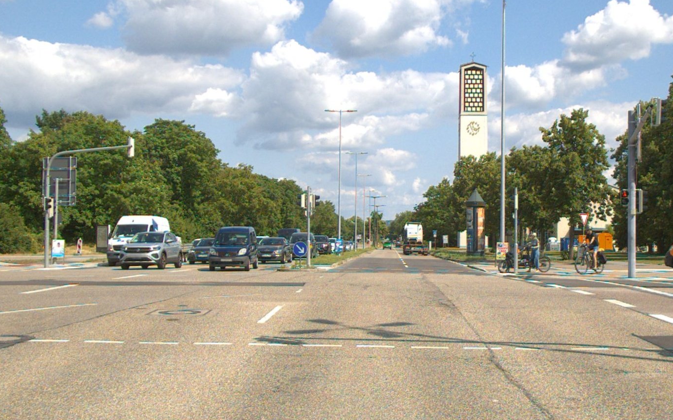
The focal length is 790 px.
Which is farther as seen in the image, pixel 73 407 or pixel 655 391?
pixel 655 391

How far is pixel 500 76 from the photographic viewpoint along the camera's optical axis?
40.8 meters

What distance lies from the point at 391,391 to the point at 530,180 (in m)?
57.8

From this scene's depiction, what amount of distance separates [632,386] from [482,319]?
550 cm

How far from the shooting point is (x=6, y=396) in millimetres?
7070

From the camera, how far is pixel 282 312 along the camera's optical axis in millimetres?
14089

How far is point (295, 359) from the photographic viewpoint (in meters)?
9.11

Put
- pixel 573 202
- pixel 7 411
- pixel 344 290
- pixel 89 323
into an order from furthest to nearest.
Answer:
pixel 573 202
pixel 344 290
pixel 89 323
pixel 7 411

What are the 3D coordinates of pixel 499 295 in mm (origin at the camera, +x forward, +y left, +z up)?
(17942, -3735, -1863)

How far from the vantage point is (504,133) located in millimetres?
40912

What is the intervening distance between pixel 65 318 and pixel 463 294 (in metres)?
8.90

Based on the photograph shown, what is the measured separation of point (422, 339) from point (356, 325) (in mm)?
1720

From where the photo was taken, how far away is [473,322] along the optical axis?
506 inches

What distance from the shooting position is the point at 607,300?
16.4 metres

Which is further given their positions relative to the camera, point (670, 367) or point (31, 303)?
point (31, 303)

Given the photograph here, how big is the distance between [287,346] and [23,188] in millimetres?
58873

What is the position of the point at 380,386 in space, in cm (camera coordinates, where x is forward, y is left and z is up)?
(768, -43, -164)

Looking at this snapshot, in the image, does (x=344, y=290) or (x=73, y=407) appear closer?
(x=73, y=407)

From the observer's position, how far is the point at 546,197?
54.6m

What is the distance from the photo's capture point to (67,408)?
671 centimetres

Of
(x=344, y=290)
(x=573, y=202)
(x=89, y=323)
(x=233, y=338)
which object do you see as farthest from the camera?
(x=573, y=202)

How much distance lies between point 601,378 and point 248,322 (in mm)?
6123

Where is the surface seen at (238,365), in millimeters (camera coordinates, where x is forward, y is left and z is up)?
(8764, 1067, -1627)
